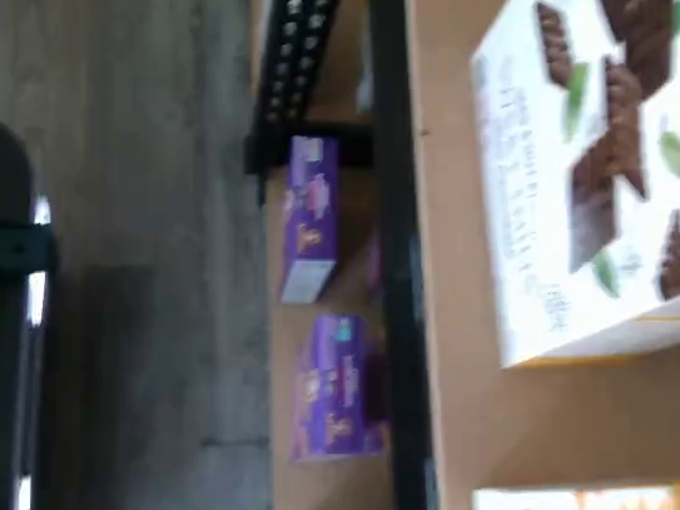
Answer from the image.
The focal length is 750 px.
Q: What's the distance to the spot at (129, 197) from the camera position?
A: 1079 mm
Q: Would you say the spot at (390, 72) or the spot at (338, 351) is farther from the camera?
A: The spot at (338, 351)
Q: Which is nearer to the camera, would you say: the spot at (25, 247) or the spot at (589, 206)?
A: The spot at (589, 206)
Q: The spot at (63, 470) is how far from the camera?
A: 954 mm
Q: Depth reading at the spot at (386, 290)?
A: 373 mm
